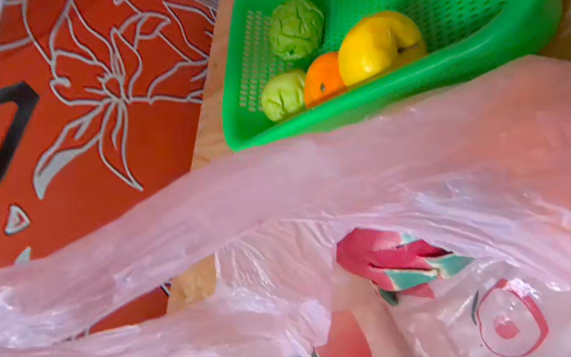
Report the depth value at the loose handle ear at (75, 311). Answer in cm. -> 14
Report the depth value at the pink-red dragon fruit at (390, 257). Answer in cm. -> 32
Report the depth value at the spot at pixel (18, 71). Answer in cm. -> 69
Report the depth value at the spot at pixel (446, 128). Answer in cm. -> 23
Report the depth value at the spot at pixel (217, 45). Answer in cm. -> 82
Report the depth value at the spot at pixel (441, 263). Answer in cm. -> 31
